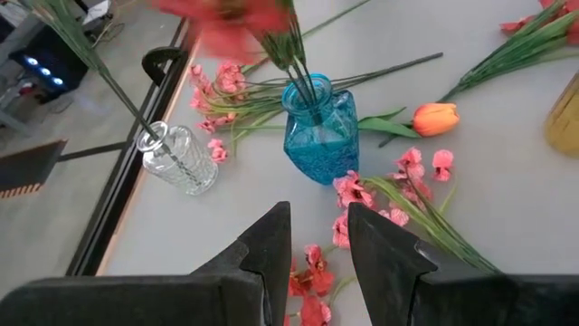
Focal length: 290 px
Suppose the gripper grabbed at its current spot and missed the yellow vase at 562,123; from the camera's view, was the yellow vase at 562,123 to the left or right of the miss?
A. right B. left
A. right
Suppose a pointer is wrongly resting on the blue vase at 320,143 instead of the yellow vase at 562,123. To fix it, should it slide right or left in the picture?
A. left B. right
B. right
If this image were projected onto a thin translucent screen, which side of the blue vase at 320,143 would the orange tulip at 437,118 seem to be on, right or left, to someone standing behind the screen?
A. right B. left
B. left
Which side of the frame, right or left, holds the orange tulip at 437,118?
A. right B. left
A. right
